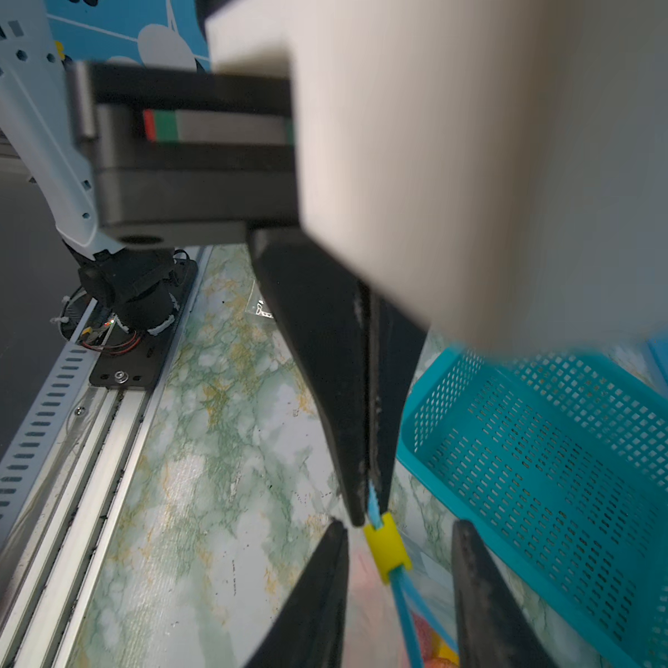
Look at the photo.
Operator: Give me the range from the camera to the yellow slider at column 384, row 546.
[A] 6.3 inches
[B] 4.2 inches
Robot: [B] 4.2 inches
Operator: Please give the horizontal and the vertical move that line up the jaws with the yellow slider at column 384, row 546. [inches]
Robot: Left: 0.1 inches, then down: 0.5 inches
